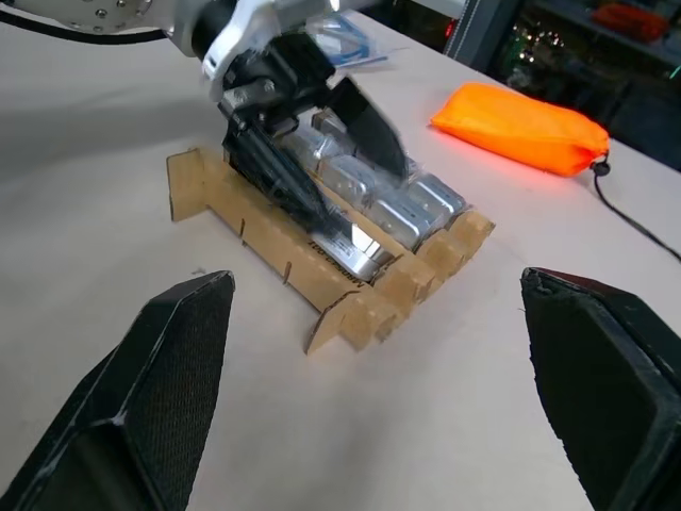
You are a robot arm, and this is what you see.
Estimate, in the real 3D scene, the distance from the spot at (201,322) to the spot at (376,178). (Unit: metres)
Roughly 0.237 metres.
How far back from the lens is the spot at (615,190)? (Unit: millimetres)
Around 481 millimetres.
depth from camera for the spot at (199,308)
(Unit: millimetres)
Approximately 82 millimetres.
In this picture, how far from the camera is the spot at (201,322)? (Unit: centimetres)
I'd estimate 8.3 centimetres.
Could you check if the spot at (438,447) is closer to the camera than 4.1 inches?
Nope.
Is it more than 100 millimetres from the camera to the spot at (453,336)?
Yep.
